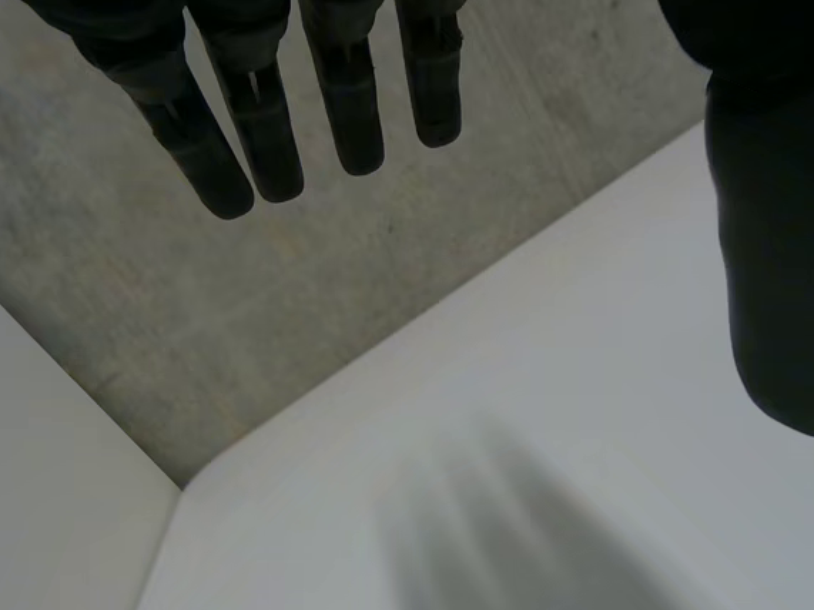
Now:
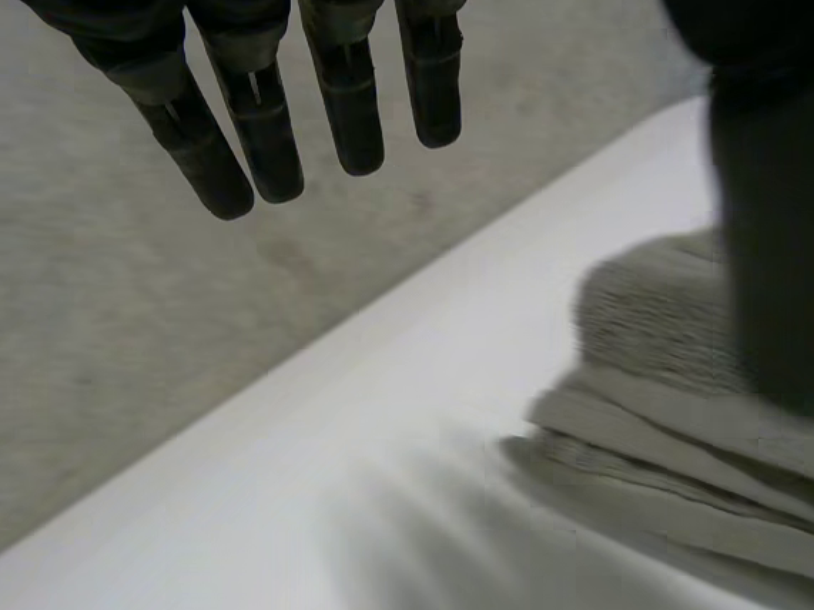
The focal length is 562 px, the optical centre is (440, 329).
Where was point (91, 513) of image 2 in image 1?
[410, 343]
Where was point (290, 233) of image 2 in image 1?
[571, 85]
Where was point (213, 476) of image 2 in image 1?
[543, 301]
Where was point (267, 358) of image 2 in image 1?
[544, 214]
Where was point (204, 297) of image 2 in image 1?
[492, 150]
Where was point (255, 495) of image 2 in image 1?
[615, 304]
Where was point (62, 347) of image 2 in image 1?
[374, 195]
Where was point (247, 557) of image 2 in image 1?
[645, 343]
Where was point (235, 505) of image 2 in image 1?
[594, 314]
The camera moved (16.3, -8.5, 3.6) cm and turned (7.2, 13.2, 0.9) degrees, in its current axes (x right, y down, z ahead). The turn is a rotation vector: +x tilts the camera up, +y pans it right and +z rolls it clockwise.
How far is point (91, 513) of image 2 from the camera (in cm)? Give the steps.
Same point in image 1: (410, 343)
Lens distortion: small
With the camera's turn undone = (410, 343) rotated by (-7.2, -13.2, -0.9) degrees = (276, 418)
Disparity in x = 276 − 91 = 185 px
Pixels from centre = 276 − 440 = -164 px
Depth = (focal length × move right − pixels from centre × move ahead) ÷ disparity = (562 × 16.3 − (-164) × 3.6) ÷ 185 = (9160.6 − (-590.4)) ÷ 185 = 9751 ÷ 185 = 52.7 cm
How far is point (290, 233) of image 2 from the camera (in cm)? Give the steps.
Same point in image 1: (571, 85)
Lens distortion: small
With the camera's turn undone = (571, 85) rotated by (-7.2, -13.2, -0.9) degrees = (433, 169)
Disparity in x = 433 − 290 = 143 px
Pixels from centre = 433 − 440 = -7 px
Depth = (focal length × move right − pixels from centre × move ahead) ÷ disparity = (562 × 16.3 − (-7) × 3.6) ÷ 143 = (9160.6 − (-25.2)) ÷ 143 = 9185.8 ÷ 143 = 64.2 cm
